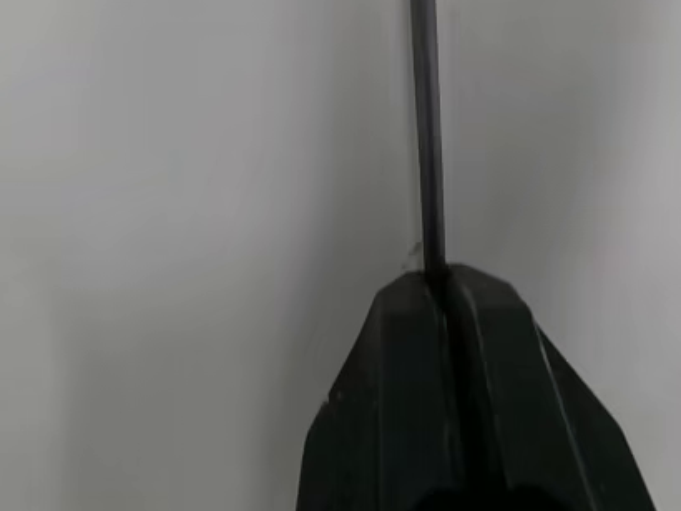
[INFO] lens-to-point <318, 14> distance: 8.7 centimeters
[INFO] real distance point <85, 243> to point <140, 216>: 0.9 centimeters
[INFO] distance from camera to point <85, 243>: 9.5 centimeters
[INFO] point <67, 259> observed depth: 9.6 centimeters
[INFO] dist point <180, 322> to point <592, 234>: 6.6 centimeters
[INFO] point <592, 234> observed depth: 10.3 centimeters
[INFO] viewer distance to point <183, 88>: 8.9 centimeters
